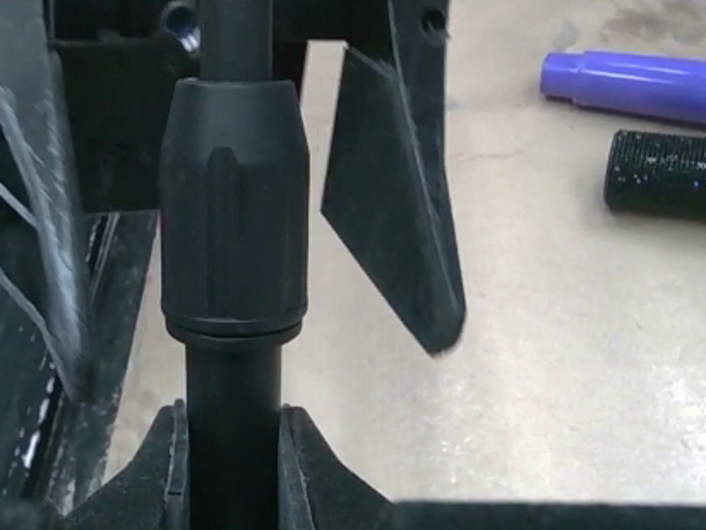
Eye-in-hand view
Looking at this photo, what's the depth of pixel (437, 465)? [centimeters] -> ~33.4 cm.
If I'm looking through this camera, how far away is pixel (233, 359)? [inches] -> ~4.6 in.
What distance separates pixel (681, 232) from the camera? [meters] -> ~0.396 m.
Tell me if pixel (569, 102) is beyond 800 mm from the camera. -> Nope.
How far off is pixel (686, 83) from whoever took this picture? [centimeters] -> ~42.2 cm.
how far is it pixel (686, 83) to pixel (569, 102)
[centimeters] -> ~6.5 cm.
